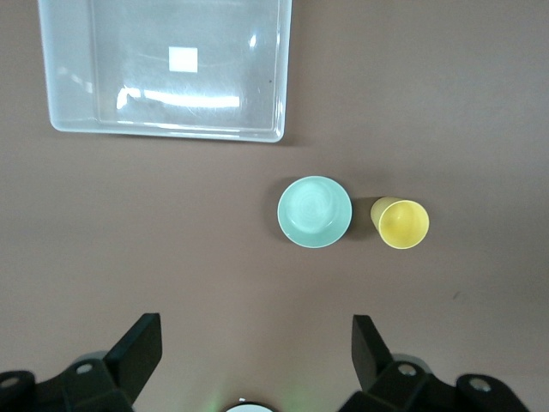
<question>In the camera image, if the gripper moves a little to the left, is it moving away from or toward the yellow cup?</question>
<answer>Away from</answer>
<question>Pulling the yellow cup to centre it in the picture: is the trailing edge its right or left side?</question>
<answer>Right</answer>
